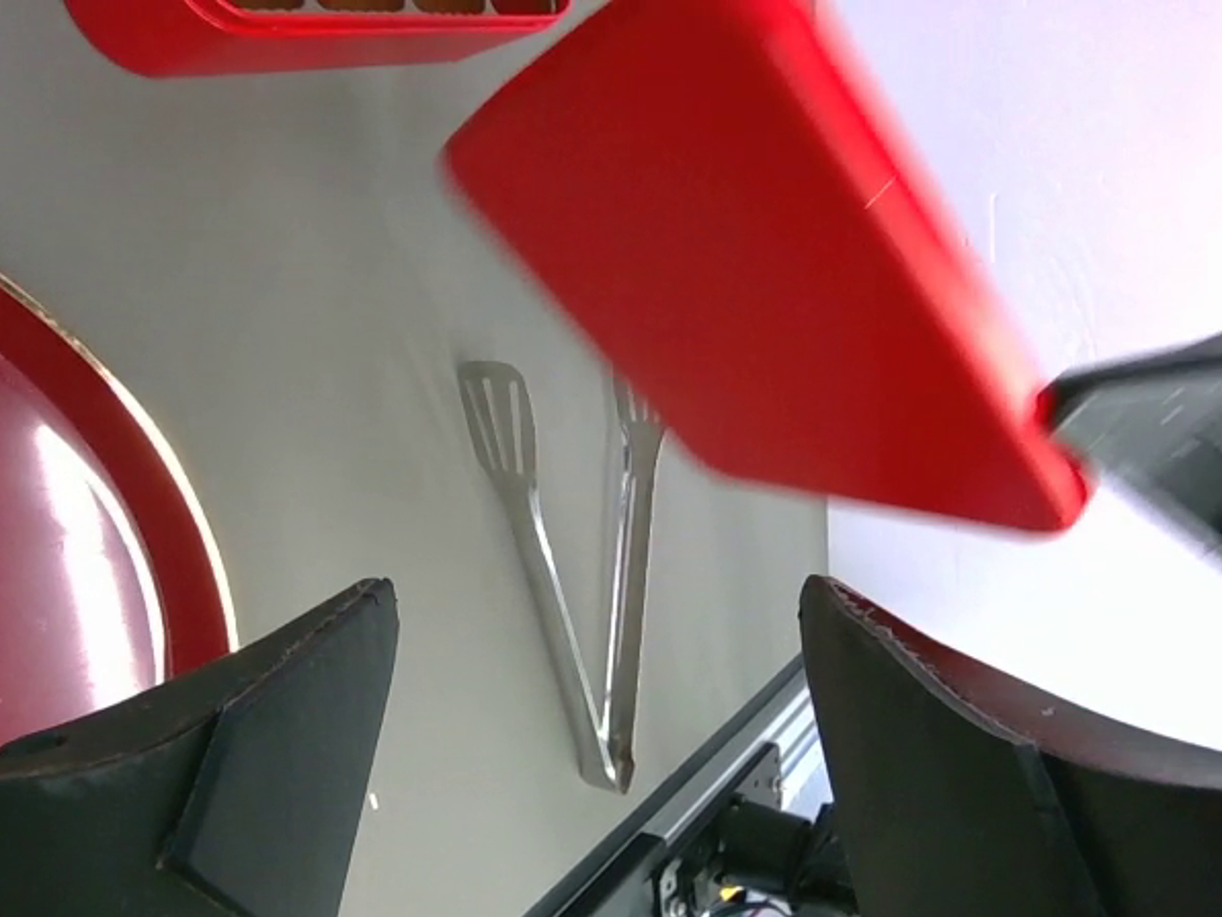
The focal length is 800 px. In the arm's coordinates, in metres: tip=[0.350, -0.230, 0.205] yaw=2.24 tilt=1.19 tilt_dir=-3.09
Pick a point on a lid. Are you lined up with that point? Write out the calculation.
Lid: at (765, 267)
Going straight down, the gripper lands at: (137, 551)
Error right in the picture ≈ 0.079 m
Error up in the picture ≈ 0.078 m
Picture right, in the arm's axes = (cos(yaw), sin(yaw)) = (cos(2.24), sin(2.24)) = (-0.620, 0.784)
Picture up, in the arm's axes = (-sin(yaw), cos(yaw)) = (-0.784, -0.620)
Move = error right × picture right + error up × picture up = 0.079 × (-0.620, 0.784) + 0.078 × (-0.784, -0.620) = (-0.110, 0.014) m
Target = tip + move = (0.350, -0.230) + (-0.110, 0.014) = (0.240, -0.216) m
Distance to move = √((-0.110)² + 0.014²) = 0.111 m
Lined up (within 0.02 m)? 0.111 ≥ 0.02, so no
